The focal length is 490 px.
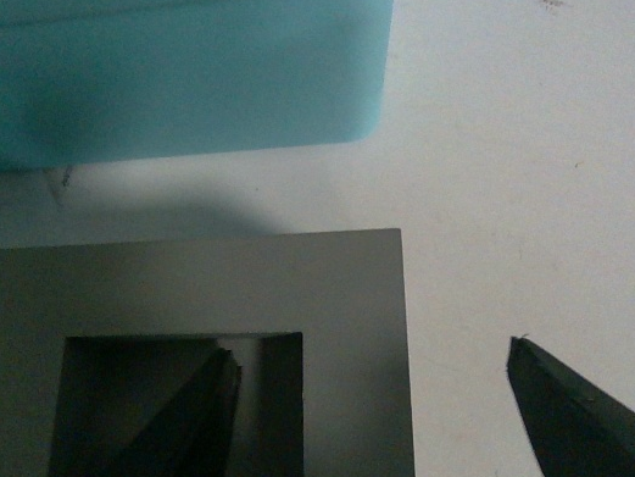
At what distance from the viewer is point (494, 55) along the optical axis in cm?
20.0

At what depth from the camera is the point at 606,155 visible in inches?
7.18

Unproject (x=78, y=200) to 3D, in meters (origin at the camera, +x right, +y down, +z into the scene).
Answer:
(-0.102, -0.016, 0.206)

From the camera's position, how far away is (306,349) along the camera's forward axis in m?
0.09

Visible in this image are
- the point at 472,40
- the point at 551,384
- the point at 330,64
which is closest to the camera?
the point at 551,384

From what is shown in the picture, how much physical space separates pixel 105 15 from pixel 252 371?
0.286ft

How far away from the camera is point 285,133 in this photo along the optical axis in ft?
0.60

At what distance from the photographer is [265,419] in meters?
0.10

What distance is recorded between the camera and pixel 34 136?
0.574 feet

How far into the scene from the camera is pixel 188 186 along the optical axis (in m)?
0.20

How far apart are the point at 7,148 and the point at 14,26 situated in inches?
3.41

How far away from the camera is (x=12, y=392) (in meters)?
0.10

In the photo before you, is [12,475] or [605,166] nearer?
[12,475]

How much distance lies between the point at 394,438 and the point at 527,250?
11.3 cm

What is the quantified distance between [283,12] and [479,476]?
151mm

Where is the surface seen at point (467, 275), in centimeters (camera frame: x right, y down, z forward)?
(5.4, 1.3, 17.7)

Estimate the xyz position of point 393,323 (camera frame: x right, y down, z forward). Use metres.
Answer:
(0.015, 0.016, 0.094)

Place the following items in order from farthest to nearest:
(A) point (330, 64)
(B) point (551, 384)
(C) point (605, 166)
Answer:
(C) point (605, 166), (A) point (330, 64), (B) point (551, 384)

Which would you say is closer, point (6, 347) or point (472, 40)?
point (6, 347)

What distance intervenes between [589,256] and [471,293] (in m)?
0.04

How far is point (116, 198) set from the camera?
20.4cm

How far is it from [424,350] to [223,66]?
0.375ft

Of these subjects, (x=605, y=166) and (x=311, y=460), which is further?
(x=605, y=166)
